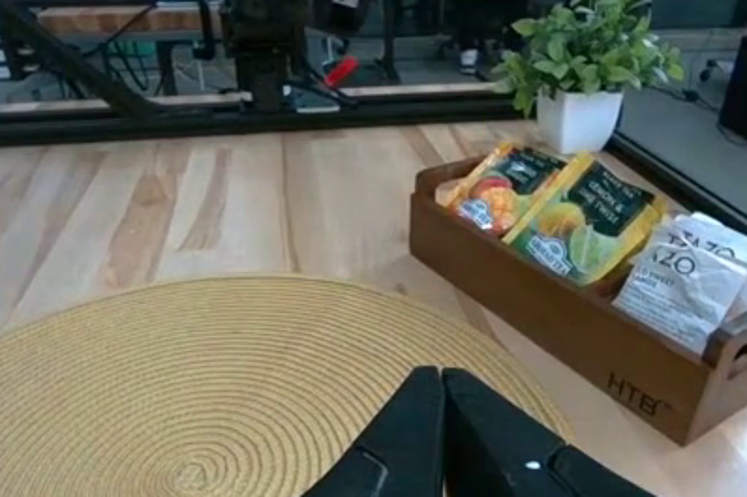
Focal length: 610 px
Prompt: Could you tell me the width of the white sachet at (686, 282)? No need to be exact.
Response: 5 centimetres

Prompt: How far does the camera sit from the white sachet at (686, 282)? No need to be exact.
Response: 29 centimetres

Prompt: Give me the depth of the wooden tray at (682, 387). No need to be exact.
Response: 29 centimetres

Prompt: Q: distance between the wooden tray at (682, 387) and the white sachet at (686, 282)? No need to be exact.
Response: 5 centimetres

